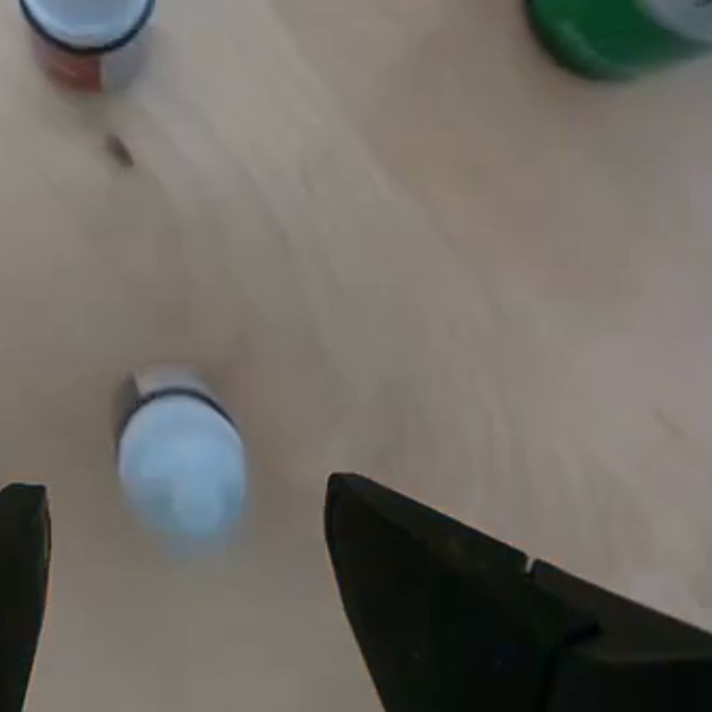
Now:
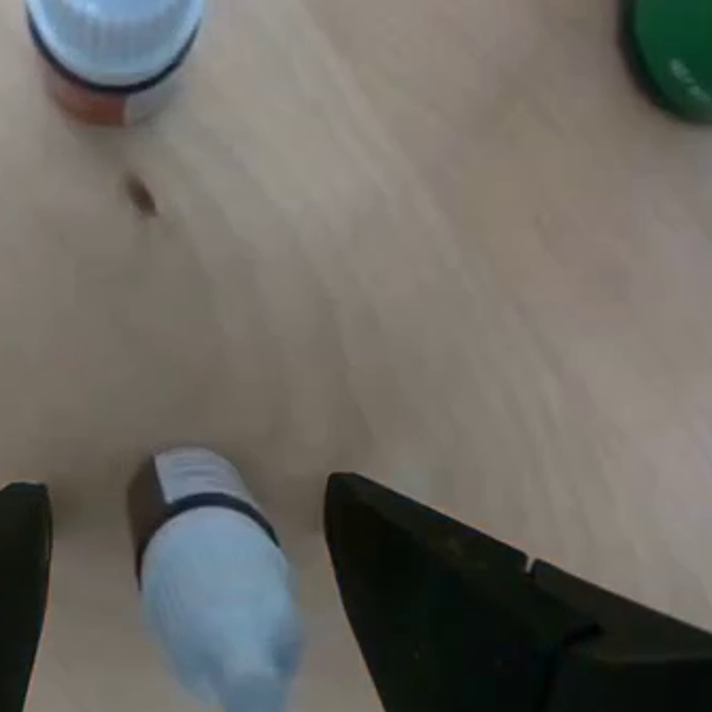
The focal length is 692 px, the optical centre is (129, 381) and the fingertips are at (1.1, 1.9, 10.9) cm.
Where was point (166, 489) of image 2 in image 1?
[141, 388]
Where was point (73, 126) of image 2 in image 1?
[60, 93]
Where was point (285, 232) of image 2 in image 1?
[244, 180]
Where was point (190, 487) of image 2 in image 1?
[161, 385]
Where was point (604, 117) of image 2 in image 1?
[512, 74]
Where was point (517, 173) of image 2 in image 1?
[439, 122]
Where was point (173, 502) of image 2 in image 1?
[146, 394]
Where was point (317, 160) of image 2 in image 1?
[268, 116]
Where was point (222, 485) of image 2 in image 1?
[189, 388]
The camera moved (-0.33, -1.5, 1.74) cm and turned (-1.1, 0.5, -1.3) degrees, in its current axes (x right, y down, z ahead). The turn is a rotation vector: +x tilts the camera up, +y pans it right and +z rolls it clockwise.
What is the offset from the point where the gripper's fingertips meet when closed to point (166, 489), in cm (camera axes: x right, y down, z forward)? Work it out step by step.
Same point in image 1: (141, 388)
Lens distortion: small
With the camera's turn undone = (141, 388) rotated by (1.1, -0.5, 1.3) degrees = (135, 375)
Shift in y = 375 − 489 = -114 px
Pixels from centre = 375 − 381 = -6 px
Depth = (focal length × move down − pixels from centre × move ahead) ÷ shift = (692 × (-1.5) − (-6) × 1.74) ÷ (-114) = (-1038 − (-10.44)) ÷ (-114) = -1027.56 ÷ (-114) = 9.0 cm
Right of the camera = (x − centre x) × depth ÷ focal length = (166 − 129) × 9.0 ÷ 692 = 0.5 cm
Down from the camera = (y − centre y) × depth ÷ focal length = (489 − 381) × 9.0 ÷ 692 = 1.4 cm
Offset = (right, down, depth) − fingertips = (0.5, 1.4, 9.0) − (1.1, 1.9, 10.9) = (-0.6, -0.5, -1.9) cm
Between the fingers? maybe
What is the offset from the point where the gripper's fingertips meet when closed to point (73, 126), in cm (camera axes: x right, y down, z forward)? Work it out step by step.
Same point in image 1: (60, 93)
Lens distortion: small
With the camera's turn undone = (60, 93) rotated by (1.1, -0.5, 1.3) degrees = (60, 75)
Shift in y = 75 − 126 = -51 px
Pixels from centre = 75 − 381 = -306 px
Depth = (focal length × move down − pixels from centre × move ahead) ÷ shift = (692 × (-1.5) − (-306) × 1.74) ÷ (-51) = (-1038 − (-532.44)) ÷ (-51) = -505.56 ÷ (-51) = 9.9 cm
Right of the camera = (x − centre x) × depth ÷ focal length = (73 − 129) × 9.9 ÷ 692 = -0.8 cm
Down from the camera = (y − centre y) × depth ÷ focal length = (126 − 381) × 9.9 ÷ 692 = -3.6 cm
Offset = (right, down, depth) − fingertips = (-0.8, -3.6, 9.9) − (1.1, 1.9, 10.9) = (-1.9, -5.5, -1.0) cm
Between the fingers? no
